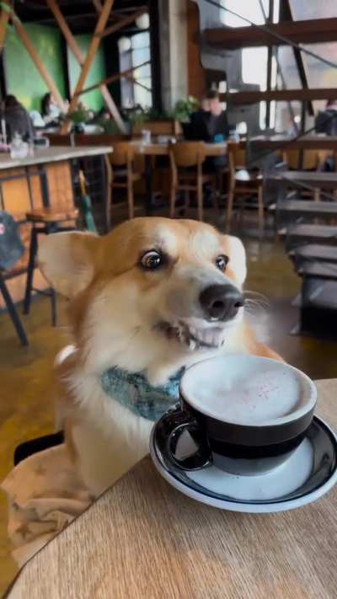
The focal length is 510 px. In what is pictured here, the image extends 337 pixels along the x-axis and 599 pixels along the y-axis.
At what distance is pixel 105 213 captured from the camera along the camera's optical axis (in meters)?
6.39

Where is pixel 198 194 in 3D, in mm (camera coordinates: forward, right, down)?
(6301, 370, -1303)

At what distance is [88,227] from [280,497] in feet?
9.51

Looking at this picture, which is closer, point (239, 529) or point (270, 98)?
point (239, 529)

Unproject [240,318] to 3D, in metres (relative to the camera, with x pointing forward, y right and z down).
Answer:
(0.85, 0.12, 0.03)

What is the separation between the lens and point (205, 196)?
7551 millimetres

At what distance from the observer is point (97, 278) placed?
1062 mm

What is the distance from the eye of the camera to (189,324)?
85 centimetres

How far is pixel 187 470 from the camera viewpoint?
0.51 m

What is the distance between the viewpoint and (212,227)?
1189 mm

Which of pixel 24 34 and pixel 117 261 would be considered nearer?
pixel 117 261

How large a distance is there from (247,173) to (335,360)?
11.7ft

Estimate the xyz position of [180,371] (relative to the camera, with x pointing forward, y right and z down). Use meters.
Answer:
(0.90, 0.02, 0.13)

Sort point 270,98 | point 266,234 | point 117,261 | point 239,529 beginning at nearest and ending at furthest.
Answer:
1. point 239,529
2. point 117,261
3. point 270,98
4. point 266,234

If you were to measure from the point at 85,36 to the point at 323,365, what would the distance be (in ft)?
46.3

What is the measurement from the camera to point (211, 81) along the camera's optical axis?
12.1 feet

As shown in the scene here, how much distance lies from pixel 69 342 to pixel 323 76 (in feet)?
14.4

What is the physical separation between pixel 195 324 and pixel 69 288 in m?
0.36

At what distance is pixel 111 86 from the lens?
47.1ft

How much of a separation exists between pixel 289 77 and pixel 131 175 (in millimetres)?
2741

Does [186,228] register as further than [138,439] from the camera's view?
Yes

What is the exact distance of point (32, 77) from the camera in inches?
510

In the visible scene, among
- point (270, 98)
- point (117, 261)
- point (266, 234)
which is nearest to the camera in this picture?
point (117, 261)
